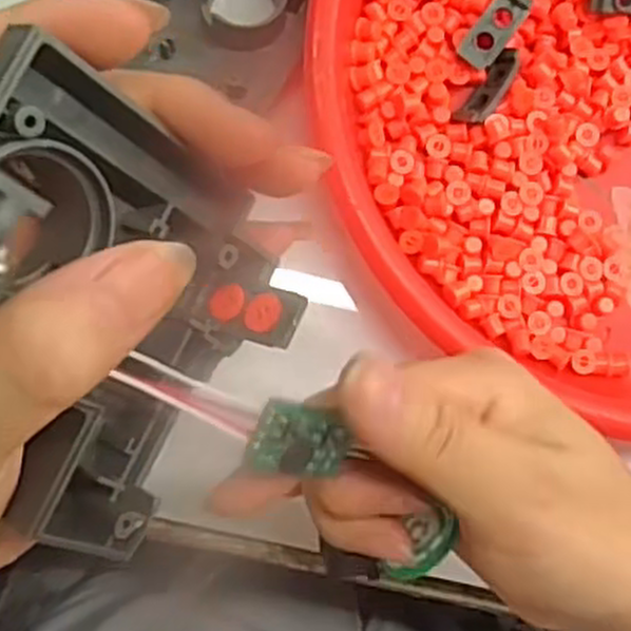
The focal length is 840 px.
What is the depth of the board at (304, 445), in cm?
19.2
